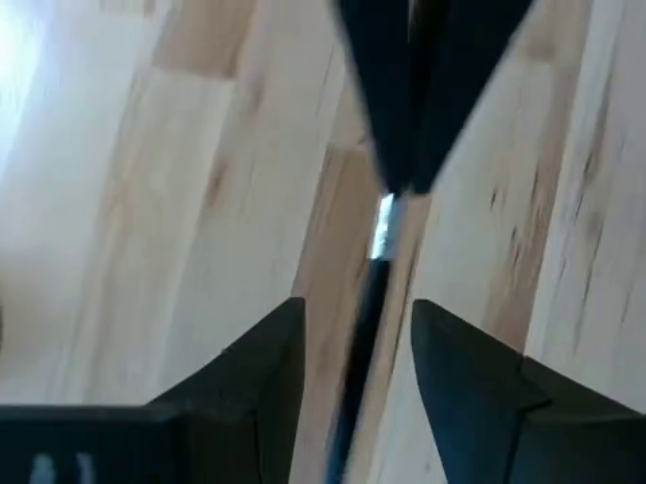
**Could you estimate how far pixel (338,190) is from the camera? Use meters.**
0.170 m

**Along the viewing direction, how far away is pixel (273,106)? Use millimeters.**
176 mm

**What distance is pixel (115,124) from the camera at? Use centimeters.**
18.4 cm

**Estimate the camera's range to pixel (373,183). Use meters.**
0.168 m

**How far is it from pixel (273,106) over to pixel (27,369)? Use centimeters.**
14.6 cm

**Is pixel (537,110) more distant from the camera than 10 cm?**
yes

